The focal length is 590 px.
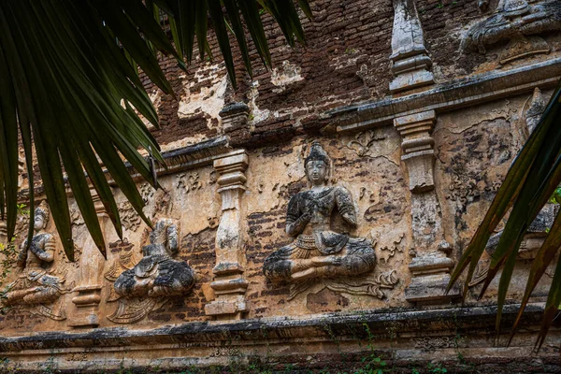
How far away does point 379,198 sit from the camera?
614 centimetres

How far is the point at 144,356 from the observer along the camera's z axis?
21.8 ft

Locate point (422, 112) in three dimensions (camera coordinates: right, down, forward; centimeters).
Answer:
(145, -76, 607)

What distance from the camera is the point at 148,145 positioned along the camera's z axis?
318 centimetres

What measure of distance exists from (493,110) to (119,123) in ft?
13.7

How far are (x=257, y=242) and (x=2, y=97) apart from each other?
4.24 meters

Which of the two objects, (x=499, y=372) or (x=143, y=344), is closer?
(x=499, y=372)

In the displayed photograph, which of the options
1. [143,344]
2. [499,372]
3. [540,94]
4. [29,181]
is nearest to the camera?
[29,181]

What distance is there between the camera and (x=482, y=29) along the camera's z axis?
243 inches

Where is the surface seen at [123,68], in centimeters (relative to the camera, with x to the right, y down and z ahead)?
(-82, -62, 309)

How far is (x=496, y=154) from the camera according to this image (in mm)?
5750

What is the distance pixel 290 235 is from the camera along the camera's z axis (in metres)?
6.35

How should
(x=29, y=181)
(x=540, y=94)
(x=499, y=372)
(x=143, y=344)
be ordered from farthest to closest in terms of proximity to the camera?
(x=143, y=344) > (x=540, y=94) > (x=499, y=372) > (x=29, y=181)

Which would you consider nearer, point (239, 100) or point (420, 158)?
point (420, 158)

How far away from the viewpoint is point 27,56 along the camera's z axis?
265 centimetres

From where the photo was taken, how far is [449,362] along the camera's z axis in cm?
500

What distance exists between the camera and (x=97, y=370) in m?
6.66

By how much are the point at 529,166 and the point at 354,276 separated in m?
3.99

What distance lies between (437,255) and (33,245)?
5414 millimetres

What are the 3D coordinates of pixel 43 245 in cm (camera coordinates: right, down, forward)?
(-320, 79, 799)

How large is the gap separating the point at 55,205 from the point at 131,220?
513 cm

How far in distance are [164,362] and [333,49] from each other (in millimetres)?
4085
